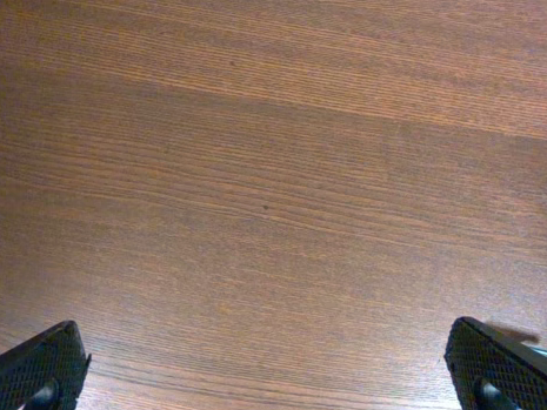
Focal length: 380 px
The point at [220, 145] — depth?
I'd estimate 332 millimetres.

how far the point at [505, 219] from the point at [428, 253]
Roughly 70 millimetres.

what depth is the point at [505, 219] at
Depth: 322 millimetres.

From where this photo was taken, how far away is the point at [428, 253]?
The point at [428, 253] sits about 325 millimetres away.

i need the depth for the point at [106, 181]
Looks like 338 millimetres.

